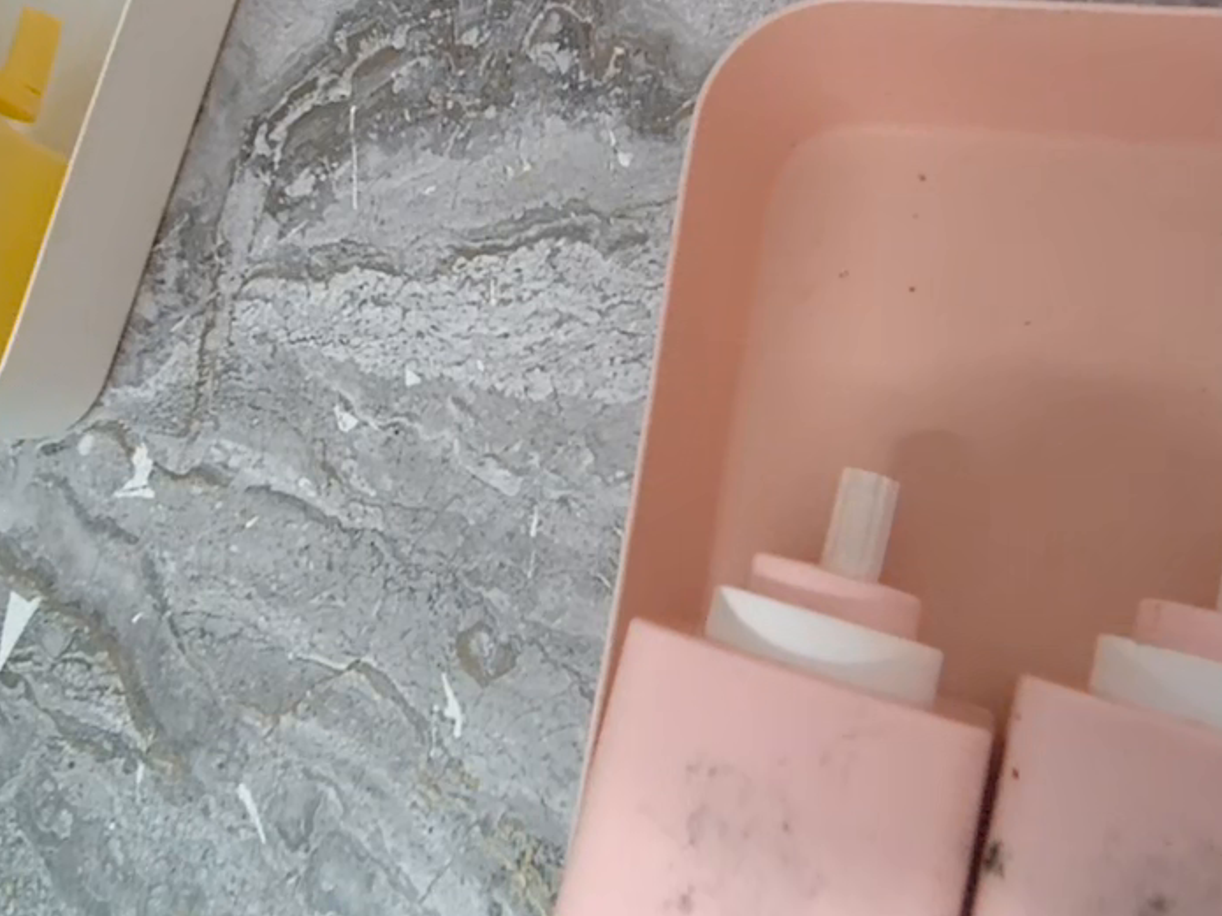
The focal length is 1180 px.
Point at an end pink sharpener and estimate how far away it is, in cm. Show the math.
Pixel: (776, 836)
Edge pixels: (582, 796), (965, 873)
Apparent size = sqrt((965 - 582)**2 + (873 - 796)**2) = 391 px
True size ~ 5.2 cm
Depth = focal length * true size / apparent size = 1180 * 5.2 / 391 = 15.7 cm
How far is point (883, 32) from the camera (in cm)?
22.7
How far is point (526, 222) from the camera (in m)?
0.281
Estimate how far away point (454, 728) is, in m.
0.260
